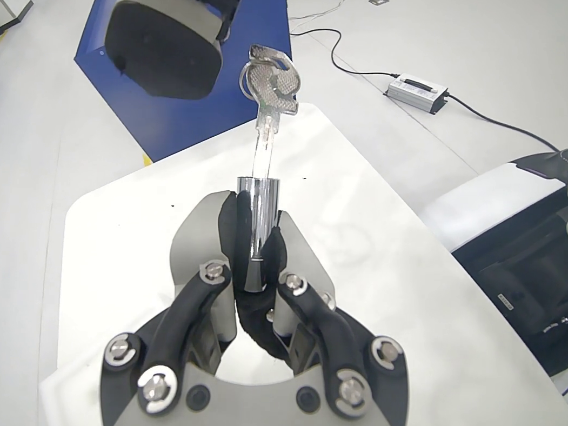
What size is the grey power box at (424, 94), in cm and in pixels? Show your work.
Physical size: about 28.4 cm
Edge pixels: (391, 82), (445, 102)
Size in pixels = sqrt((445 - 391)^2 + (102 - 82)^2) = 58 px
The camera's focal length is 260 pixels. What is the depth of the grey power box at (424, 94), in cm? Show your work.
Depth = focal length * physical size / size in pixels = 260 * 28.4 / 58 = 127.3 cm
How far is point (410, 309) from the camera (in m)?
0.323
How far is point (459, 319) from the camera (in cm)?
30.4
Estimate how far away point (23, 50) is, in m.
3.286
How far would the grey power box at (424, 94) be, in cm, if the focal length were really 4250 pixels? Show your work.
Depth = focal length * physical size / size in pixels = 4250 * 28.4 / 58 = 2081.0 cm
